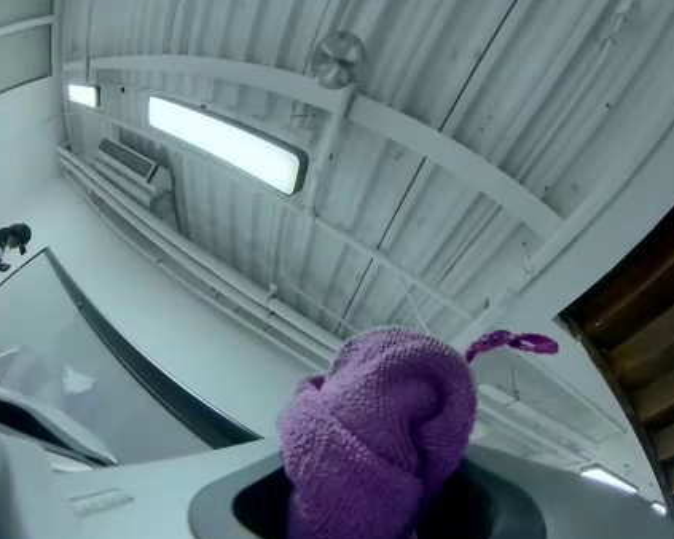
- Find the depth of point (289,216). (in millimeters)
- Maybe 1580 millimeters.
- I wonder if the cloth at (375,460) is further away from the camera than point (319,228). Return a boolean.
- false
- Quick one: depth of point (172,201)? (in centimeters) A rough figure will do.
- 210 centimeters or so.
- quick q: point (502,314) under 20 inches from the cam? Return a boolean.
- false
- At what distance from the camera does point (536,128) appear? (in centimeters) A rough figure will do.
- Depth: 74 centimeters.
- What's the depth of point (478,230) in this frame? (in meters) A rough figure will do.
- It's about 1.05 meters away.
